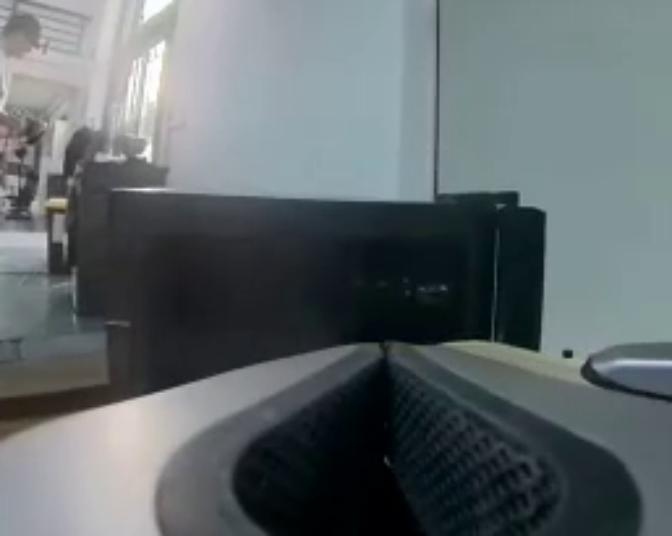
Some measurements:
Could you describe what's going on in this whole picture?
A gripper with pale outer surfaces and dark textured pads fills the bottom of the view, facing a dark, boxy object. Behind that are plain pale surfaces, and on the left the room stretches back past bright windows, with a person partly visible at the edge.
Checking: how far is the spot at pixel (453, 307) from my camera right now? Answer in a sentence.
In camera coordinates, the spot at pixel (453, 307) has a depth of 47 centimetres.
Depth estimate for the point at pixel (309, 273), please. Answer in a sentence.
Seen from the camera, the point at pixel (309, 273) lies at a depth of 41 centimetres.
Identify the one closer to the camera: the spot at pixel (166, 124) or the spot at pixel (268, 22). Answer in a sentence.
Comparing the spot at pixel (166, 124) and the spot at pixel (268, 22), the smaller distance from the camera belongs to the spot at pixel (268, 22).
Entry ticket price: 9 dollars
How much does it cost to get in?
The entry ticket costs 9 dollars.
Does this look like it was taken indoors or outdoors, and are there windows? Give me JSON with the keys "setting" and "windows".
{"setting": "indoors", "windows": true}
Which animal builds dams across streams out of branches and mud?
The beaver
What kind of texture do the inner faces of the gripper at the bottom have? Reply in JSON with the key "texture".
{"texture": "bumpy, grid-like"}
